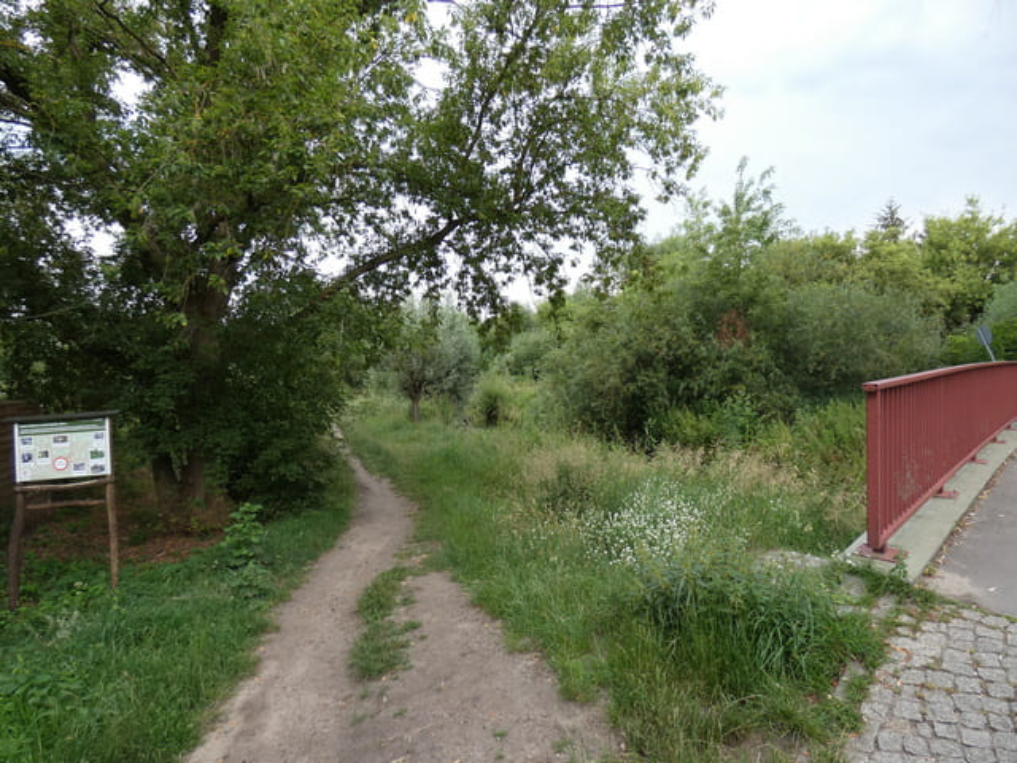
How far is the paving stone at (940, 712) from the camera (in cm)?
255.3
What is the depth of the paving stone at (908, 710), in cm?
257.9
